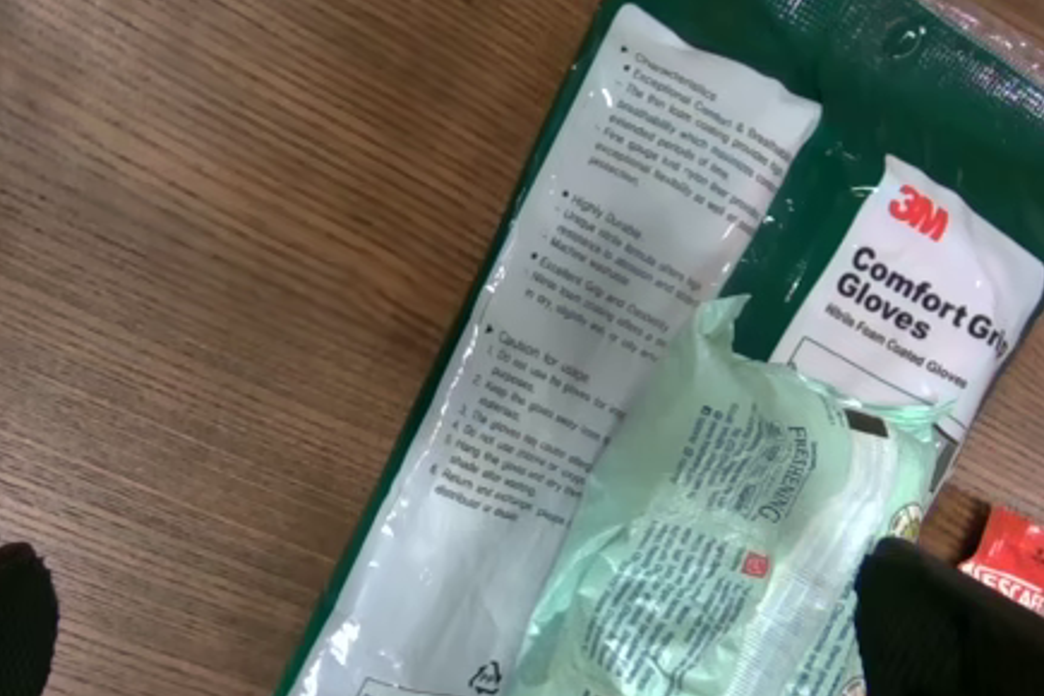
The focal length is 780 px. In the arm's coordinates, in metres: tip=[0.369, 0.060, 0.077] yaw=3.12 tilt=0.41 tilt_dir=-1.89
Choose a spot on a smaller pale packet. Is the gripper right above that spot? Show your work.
Smaller pale packet: pixel (754, 476)
Spot straight below the gripper: (408, 431)
Error right in the image: about 0.064 m
Error up in the image: about -0.001 m
Image right, in the arm's axes = (cos(yaw), sin(yaw)) = (cos(3.12), sin(3.12)) = (-1.000, 0.022)
Image up, in the arm's axes = (-sin(yaw), cos(yaw)) = (-0.022, -1.000)
Move = error right * image right + error up * image up = 0.064 * (-1.000, 0.022) + (-0.001) * (-0.022, -1.000) = (-0.064, 0.002) m
Goal = tip + move = (0.369, 0.060) + (-0.064, 0.002) = (0.305, 0.062) m
Distance to move = sqrt((-0.064)^2 + 0.002^2) = 0.064 m
Lined up (within 0.02 m)? 0.064 >= 0.02, so no
